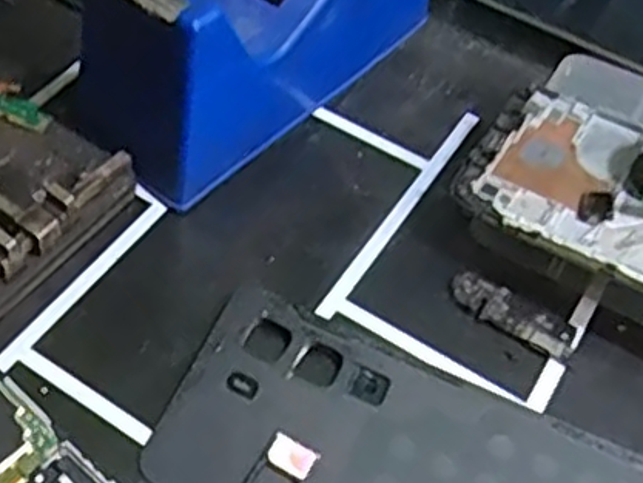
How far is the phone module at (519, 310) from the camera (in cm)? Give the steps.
Edge pixels: (449, 284), (574, 349)
True size ≈ 4.7 cm
Size in the image = √((574 - 449)² + (349 - 284)²) = 141 px
Focal length ≈ 920 px
Depth = focal length × true size / size in the image = 920 × 4.7 / 141 = 30.7 cm
